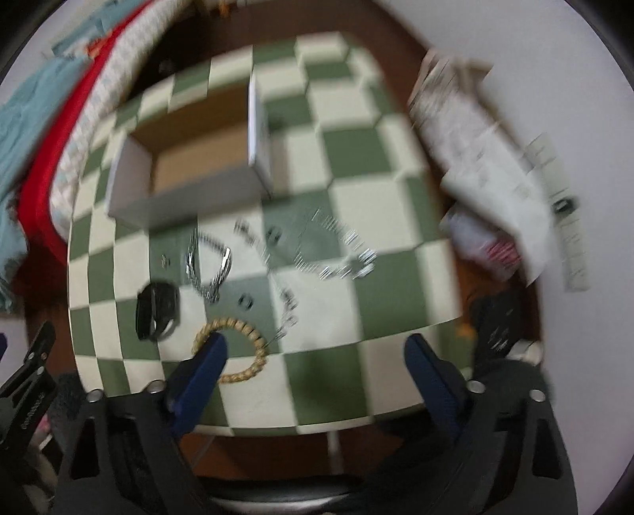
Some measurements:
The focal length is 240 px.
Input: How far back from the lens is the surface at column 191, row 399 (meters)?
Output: 0.07 m
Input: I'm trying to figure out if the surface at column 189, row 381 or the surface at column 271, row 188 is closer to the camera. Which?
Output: the surface at column 189, row 381
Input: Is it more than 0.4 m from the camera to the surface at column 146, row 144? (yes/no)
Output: no
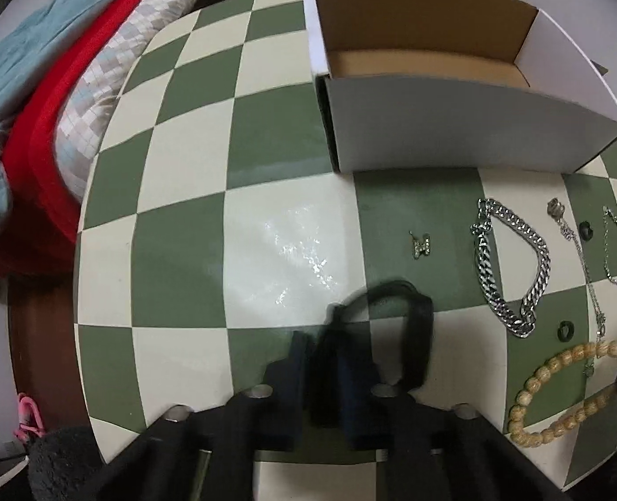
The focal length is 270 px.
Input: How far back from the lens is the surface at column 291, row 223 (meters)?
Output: 0.14 m
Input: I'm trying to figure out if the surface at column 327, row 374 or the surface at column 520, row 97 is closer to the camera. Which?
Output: the surface at column 520, row 97
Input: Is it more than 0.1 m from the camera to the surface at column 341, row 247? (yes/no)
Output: yes
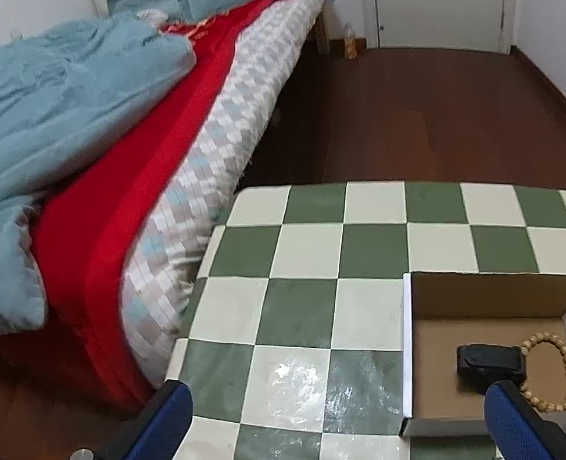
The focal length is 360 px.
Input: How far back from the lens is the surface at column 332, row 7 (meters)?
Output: 1.87 m
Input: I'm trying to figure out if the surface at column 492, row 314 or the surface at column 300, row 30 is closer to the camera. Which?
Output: the surface at column 492, row 314
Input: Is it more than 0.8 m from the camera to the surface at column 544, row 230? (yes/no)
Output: no
